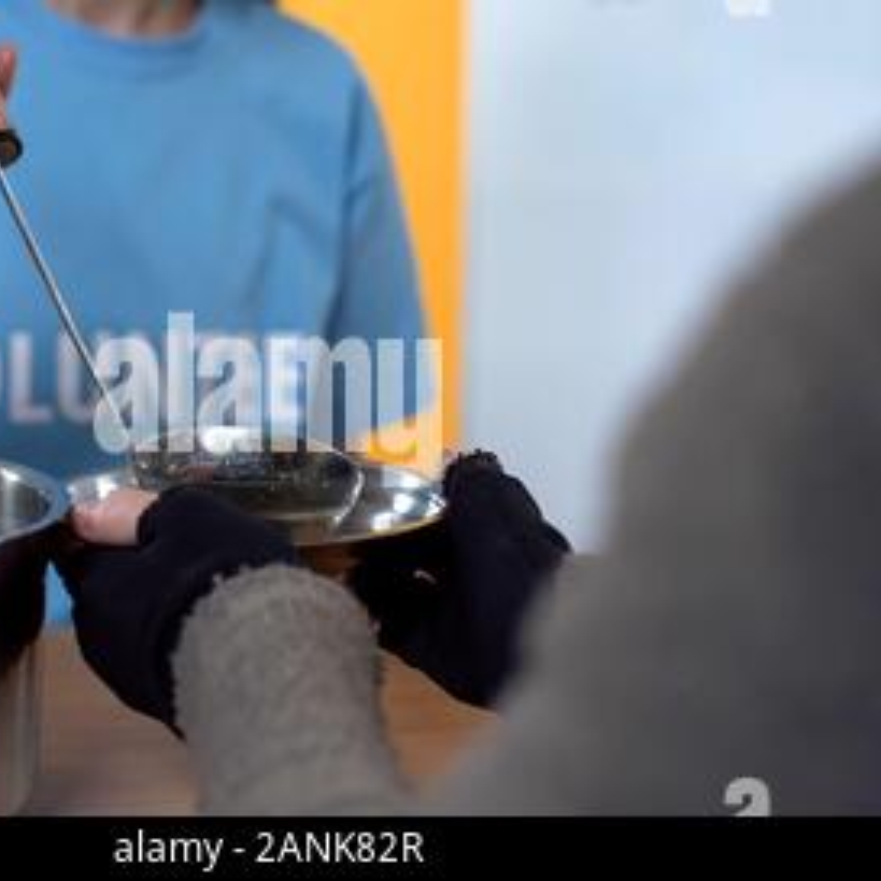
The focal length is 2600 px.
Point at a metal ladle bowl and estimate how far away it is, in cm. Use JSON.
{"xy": [253, 472], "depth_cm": 130.6}
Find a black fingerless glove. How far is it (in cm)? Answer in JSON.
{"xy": [463, 582], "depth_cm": 128.7}
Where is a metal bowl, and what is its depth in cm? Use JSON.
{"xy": [340, 534], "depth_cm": 124.4}
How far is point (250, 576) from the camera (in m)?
1.095
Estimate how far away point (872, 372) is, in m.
0.810
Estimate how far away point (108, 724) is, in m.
1.364
